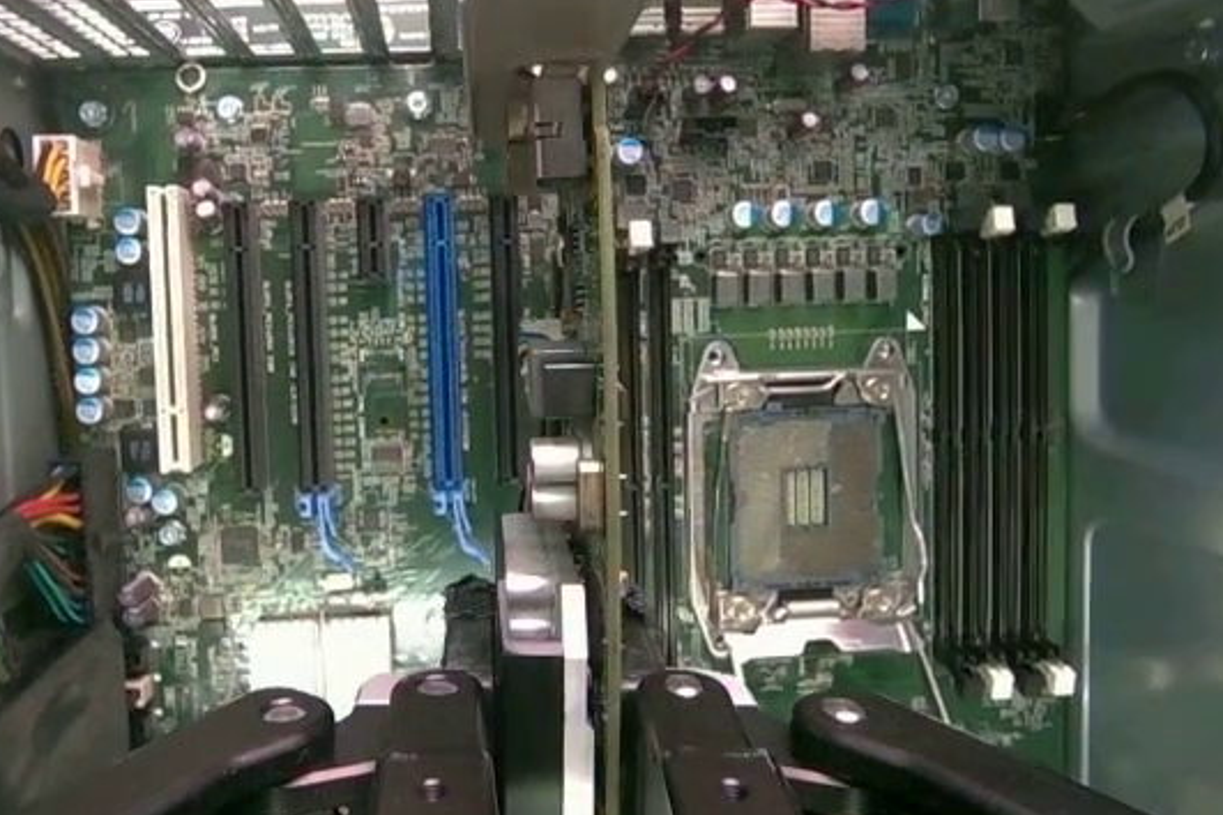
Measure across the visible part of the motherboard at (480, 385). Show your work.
Actual size ≈ 31.3 cm
Edge pixels: (79, 392), (1057, 375)
Size in pixels = √((1057 - 79)² + (392 - 375)²) = 978 px
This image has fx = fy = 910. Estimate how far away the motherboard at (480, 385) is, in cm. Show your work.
Depth = focal length × actual size / size in pixels = 910 × 31.3 / 978 = 29.1 cm
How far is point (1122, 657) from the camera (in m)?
0.28
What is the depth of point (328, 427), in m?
0.28
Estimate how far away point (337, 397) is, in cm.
28.6
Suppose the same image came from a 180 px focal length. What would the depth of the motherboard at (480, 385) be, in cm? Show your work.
Depth = focal length × actual size / size in pixels = 180 × 31.3 / 978 = 5.8 cm
